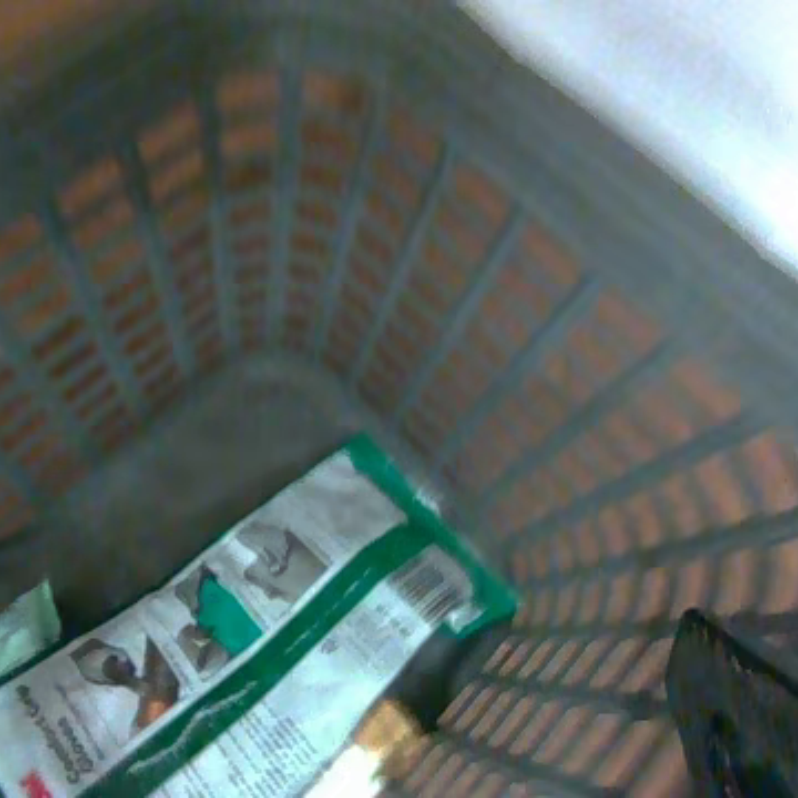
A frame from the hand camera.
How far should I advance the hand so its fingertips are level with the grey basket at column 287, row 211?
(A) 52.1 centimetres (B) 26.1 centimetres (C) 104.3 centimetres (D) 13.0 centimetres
B
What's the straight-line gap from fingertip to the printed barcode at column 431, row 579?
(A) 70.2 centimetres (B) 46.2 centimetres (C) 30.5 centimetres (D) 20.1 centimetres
C
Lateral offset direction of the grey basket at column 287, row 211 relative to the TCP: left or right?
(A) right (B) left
B
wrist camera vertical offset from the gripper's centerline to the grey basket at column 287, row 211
up 0.6 centimetres
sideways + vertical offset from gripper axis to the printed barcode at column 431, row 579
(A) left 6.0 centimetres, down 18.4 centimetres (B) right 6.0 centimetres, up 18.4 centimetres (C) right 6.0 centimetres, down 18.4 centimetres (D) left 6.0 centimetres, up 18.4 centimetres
C
